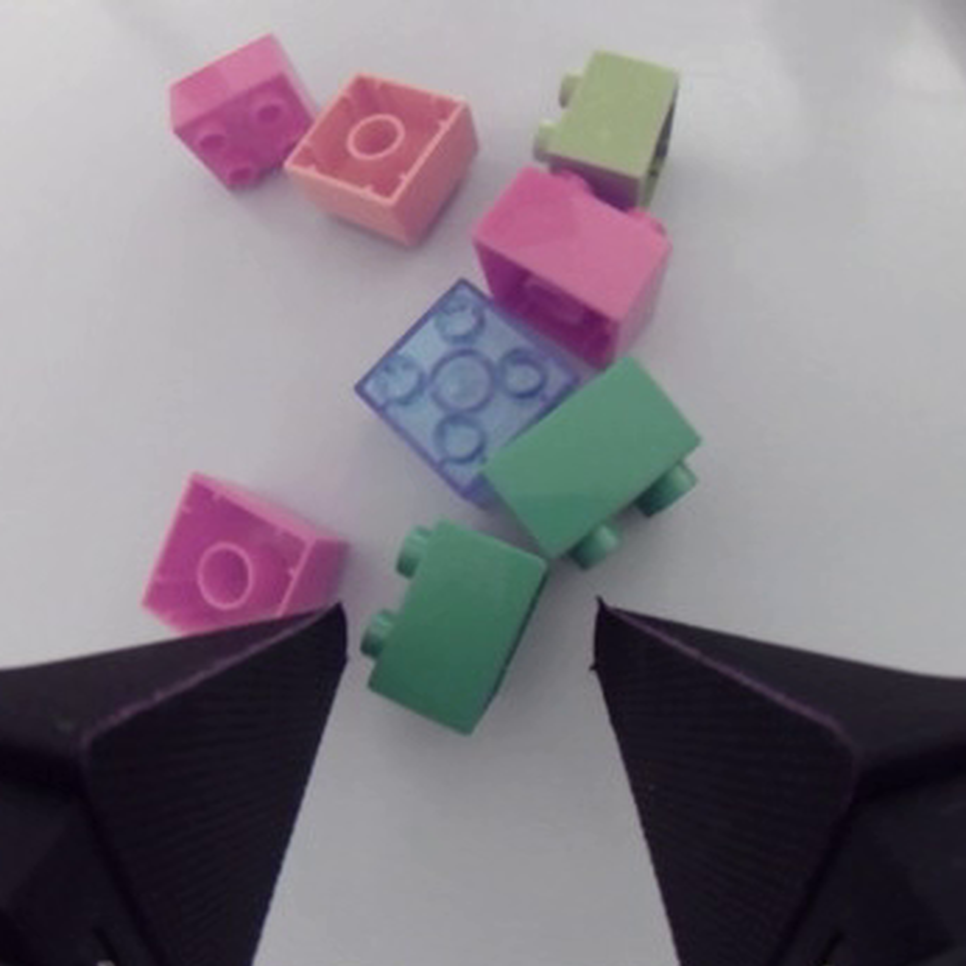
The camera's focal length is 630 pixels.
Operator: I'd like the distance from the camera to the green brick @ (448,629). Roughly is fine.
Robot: 10 cm
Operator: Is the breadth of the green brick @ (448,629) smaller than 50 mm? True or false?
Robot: True
